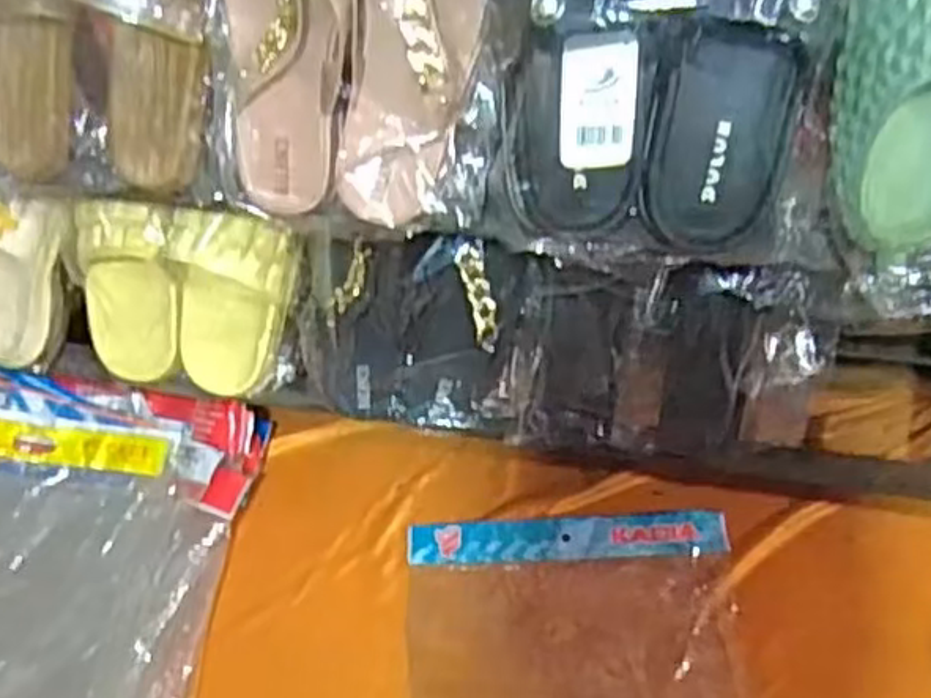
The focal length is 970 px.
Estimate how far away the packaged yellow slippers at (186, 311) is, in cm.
85.1
